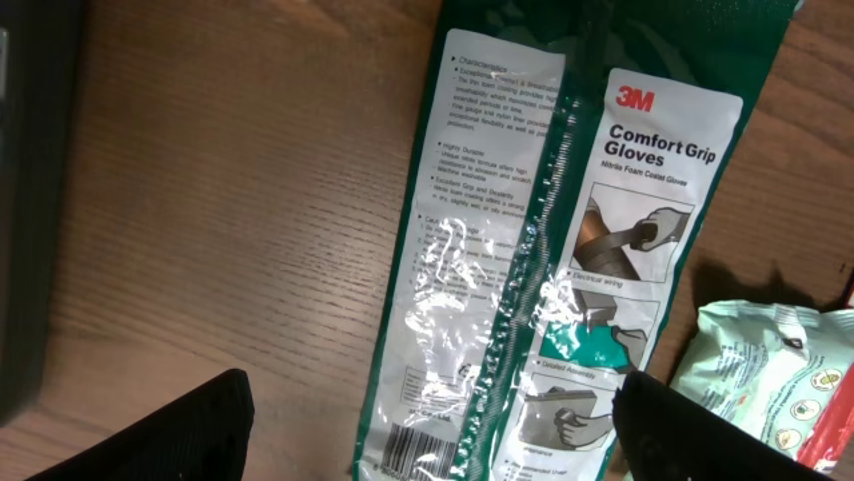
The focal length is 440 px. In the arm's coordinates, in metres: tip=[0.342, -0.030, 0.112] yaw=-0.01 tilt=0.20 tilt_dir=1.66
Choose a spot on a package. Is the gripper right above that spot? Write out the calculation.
Package: at (591, 95)
Spot straight below the gripper: (433, 254)
Error right in the image ≈ 0.064 m
Error up in the image ≈ 0.070 m
Image right, in the arm's axes = (cos(yaw), sin(yaw)) = (cos(-0.01), sin(-0.01)) = (1.000, -0.010)
Image up, in the arm's axes = (-sin(yaw), cos(yaw)) = (0.010, 1.000)
Move = error right × image right + error up × image up = 0.064 × (1.000, -0.010) + 0.070 × (0.010, 1.000) = (0.065, 0.069) m
New position = tip + move = (0.342, -0.030) + (0.065, 0.069) = (0.407, 0.039) m
Length of the move = √(0.065² + 0.069²) = 0.095 m
Lined up (within 0.02 m)? 0.095 ≥ 0.02, so no
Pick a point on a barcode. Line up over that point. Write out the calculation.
Barcode: at (416, 454)
Spot straight below the gripper: (433, 254)
Error right in the image ≈ -0.007 m
Error up in the image ≈ -0.111 m
Image right, in the arm's axes = (cos(yaw), sin(yaw)) = (cos(-0.01), sin(-0.01)) = (1.000, -0.010)
Image up, in the arm's axes = (-sin(yaw), cos(yaw)) = (0.010, 1.000)
Move = error right × image right + error up × image up = -0.007 × (1.000, -0.010) + (-0.111) × (0.010, 1.000) = (-0.008, -0.111) m
New position = tip + move = (0.342, -0.030) + (-0.008, -0.111) = (0.334, -0.141) m
Length of the move = √((-0.008)² + (-0.111)²) = 0.111 m
Lined up already (within 0.02 m)? 0.111 ≥ 0.02, so no
